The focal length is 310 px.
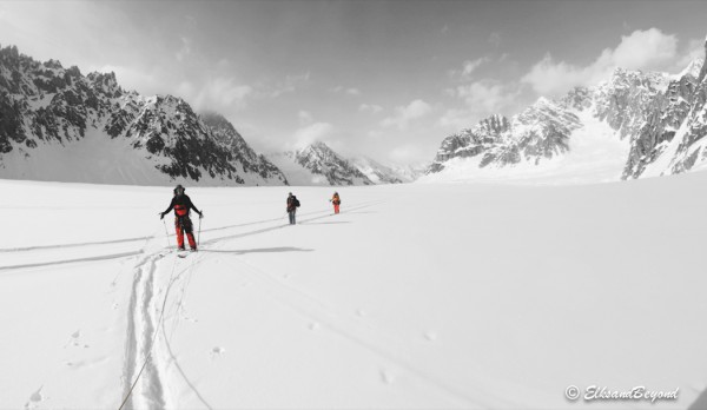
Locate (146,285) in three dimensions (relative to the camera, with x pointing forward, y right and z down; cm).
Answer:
(657, -439, 171)

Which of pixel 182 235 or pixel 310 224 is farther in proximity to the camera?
pixel 310 224

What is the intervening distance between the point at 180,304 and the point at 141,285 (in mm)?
1813

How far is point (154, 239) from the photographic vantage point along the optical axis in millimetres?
11945

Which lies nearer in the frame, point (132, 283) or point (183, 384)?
point (183, 384)

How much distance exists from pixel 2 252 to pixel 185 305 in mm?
8351

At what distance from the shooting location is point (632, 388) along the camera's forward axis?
331cm

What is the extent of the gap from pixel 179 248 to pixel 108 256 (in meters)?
1.81

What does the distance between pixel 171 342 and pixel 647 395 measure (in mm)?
5678

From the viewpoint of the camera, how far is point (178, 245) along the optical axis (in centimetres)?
1013

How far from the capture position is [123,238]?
468 inches

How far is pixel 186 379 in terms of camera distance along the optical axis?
137 inches

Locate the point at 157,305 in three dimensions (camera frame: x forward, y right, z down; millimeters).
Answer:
(5477, -3468, 1781)

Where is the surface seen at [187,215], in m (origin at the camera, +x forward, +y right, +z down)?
(10.31, -5.51, 0.33)

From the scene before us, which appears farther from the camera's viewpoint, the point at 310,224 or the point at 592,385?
the point at 310,224

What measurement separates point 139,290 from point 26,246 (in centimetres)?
730

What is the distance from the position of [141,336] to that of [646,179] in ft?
113

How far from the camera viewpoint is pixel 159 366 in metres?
3.73

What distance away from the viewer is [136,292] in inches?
241

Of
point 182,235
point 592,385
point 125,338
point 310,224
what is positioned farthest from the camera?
point 310,224

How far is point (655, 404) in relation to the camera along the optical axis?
316 centimetres

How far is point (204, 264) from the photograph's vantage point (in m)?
8.23

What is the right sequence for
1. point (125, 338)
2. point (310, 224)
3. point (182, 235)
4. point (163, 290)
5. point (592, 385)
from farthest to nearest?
1. point (310, 224)
2. point (182, 235)
3. point (163, 290)
4. point (125, 338)
5. point (592, 385)
